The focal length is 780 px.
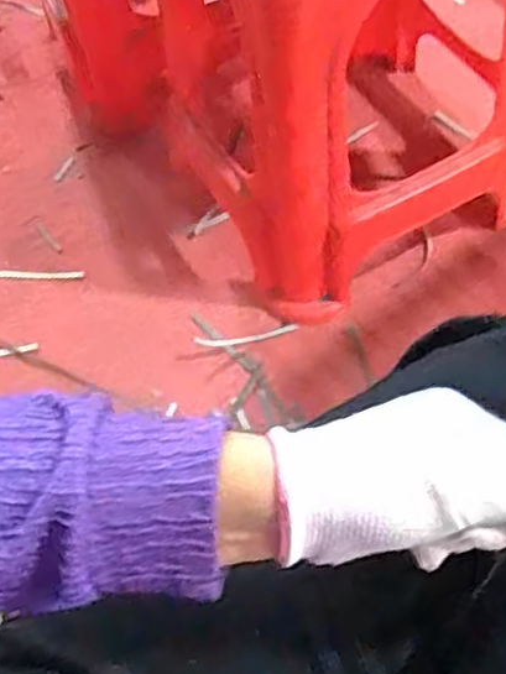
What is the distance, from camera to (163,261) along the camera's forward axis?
1.087 metres

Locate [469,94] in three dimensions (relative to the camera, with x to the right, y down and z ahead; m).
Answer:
(0.343, -0.382, 1.215)

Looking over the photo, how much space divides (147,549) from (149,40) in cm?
108.3

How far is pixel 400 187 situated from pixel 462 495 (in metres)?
0.657

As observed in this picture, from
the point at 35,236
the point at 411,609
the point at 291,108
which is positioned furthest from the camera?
the point at 35,236

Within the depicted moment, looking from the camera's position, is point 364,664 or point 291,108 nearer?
point 364,664

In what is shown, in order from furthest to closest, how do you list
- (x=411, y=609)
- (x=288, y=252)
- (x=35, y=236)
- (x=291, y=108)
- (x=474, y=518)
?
(x=35, y=236), (x=288, y=252), (x=291, y=108), (x=411, y=609), (x=474, y=518)

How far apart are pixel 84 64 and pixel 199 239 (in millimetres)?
413

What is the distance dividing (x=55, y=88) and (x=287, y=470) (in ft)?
3.726

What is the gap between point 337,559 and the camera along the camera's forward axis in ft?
1.045

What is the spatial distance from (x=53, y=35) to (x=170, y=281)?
52.1cm

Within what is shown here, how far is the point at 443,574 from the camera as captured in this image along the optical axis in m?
0.382

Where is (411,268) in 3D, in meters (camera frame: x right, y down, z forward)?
(0.215, -0.092, 1.046)

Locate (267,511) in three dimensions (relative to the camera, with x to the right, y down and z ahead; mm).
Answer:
(6, 67, 300)

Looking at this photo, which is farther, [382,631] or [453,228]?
[453,228]

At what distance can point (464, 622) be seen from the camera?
37.6 cm

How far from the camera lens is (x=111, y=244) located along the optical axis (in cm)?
112.1

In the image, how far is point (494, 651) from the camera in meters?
0.370

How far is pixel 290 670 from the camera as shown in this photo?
15.29 inches

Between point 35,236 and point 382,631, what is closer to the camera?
point 382,631

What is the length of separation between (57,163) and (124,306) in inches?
11.54

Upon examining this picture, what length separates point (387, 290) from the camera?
3.417ft

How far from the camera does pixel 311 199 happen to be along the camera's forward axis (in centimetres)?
90.5
